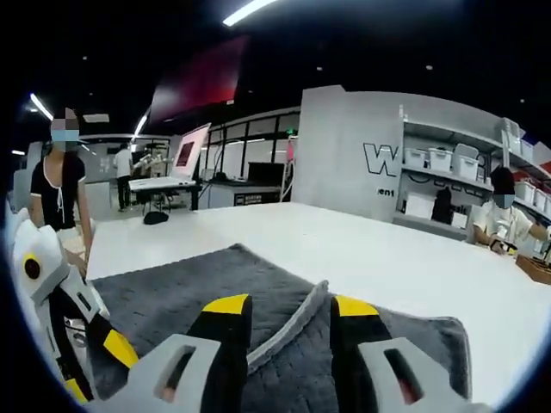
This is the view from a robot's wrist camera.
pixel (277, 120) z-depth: 3.86 meters
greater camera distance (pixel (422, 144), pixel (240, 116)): pixel (240, 116)
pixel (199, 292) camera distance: 0.22 meters
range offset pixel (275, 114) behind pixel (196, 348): 3.77 meters
